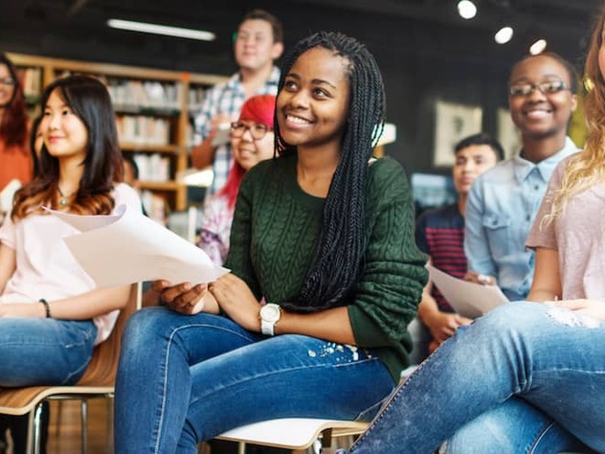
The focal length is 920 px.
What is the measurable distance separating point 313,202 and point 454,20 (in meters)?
3.33

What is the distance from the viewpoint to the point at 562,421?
1.44 metres

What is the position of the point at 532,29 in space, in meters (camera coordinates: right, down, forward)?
(0.83, -0.71, 3.35)

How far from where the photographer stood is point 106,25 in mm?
9414

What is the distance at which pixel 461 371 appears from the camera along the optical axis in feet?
4.36

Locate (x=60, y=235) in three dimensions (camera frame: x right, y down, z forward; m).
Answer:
(-0.62, 0.02, 2.34)

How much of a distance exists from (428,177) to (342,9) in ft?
5.77

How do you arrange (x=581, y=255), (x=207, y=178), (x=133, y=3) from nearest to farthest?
(x=581, y=255) → (x=207, y=178) → (x=133, y=3)

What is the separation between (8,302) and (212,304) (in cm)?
74

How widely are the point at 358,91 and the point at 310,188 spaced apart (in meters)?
0.22

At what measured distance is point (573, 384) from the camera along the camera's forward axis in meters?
1.35

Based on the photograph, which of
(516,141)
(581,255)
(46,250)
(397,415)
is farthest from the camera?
(516,141)

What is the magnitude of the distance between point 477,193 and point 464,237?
8.3 inches

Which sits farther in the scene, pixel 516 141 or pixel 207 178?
pixel 207 178

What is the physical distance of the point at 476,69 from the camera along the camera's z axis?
5.51 meters

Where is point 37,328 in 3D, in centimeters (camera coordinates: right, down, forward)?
(-61, 23, 210)

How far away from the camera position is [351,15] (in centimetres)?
799

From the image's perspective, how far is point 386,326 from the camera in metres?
1.71

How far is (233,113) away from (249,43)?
0.28 metres

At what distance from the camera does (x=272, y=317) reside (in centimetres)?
179

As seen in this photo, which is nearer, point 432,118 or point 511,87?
point 511,87

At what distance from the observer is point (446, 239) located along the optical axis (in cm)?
309

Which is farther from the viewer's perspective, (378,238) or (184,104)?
(184,104)
